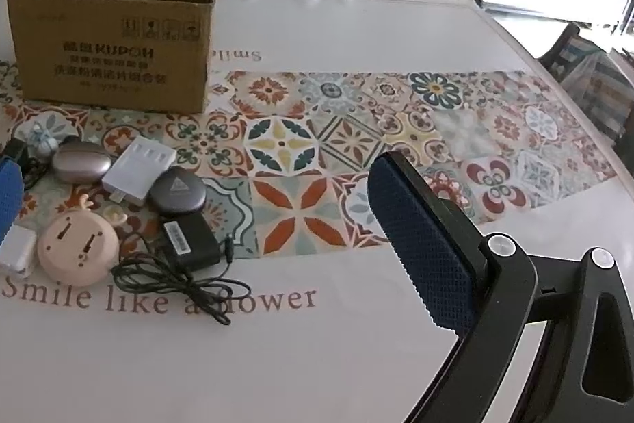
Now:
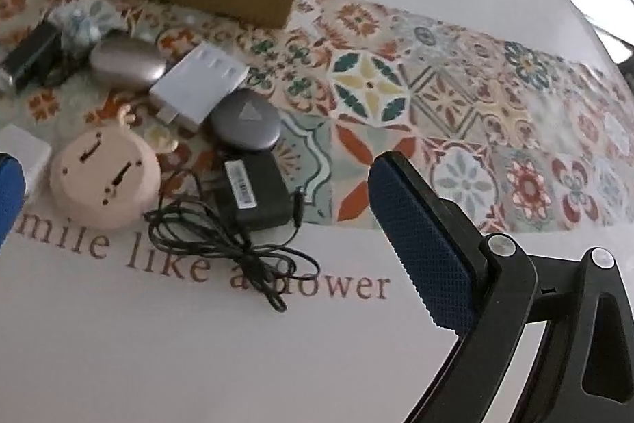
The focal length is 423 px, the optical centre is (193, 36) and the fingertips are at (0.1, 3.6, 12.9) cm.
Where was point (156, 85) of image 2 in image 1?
[106, 176]
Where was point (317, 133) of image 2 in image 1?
[239, 190]
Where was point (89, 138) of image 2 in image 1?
[62, 222]
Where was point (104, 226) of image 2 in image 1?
[83, 283]
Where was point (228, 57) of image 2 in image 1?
[159, 145]
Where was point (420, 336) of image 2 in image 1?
[351, 334]
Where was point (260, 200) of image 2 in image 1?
[193, 247]
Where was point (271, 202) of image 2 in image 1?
[204, 248]
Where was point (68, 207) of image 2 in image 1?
[56, 273]
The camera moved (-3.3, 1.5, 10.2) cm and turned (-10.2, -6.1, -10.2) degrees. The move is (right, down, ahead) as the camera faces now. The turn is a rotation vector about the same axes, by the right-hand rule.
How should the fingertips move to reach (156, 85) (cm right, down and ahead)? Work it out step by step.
Match in image 1: (106, 176)
Lens distortion: too large to triangulate
Depth ≈ 32.6 cm
Right of the camera = (x - centre x) × depth / focal length = (156 - 193) × 32.6 / 423 = -2.9 cm
Down from the camera = (y - centre y) × depth / focal length = (85 - 36) × 32.6 / 423 = 3.8 cm
Offset = (right, down, depth) - fingertips = (-2.9, 3.8, 32.6) - (0.1, 3.6, 12.9) = (-3.0, 0.2, 19.7) cm
Is that point where the fingertips would close? no
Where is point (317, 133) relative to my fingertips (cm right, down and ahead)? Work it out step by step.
Match in image 1: (239, 190)
Lens distortion: too large to triangulate
Depth ≈ 33.2 cm
Right of the camera ≈ 10.2 cm
Down from the camera ≈ 8.0 cm
Offset = (right, down, depth) - fingertips = (10.2, 8.0, 33.2) - (0.1, 3.6, 12.9) = (10.1, 4.4, 20.3) cm
Is that point where the fingertips would close? no
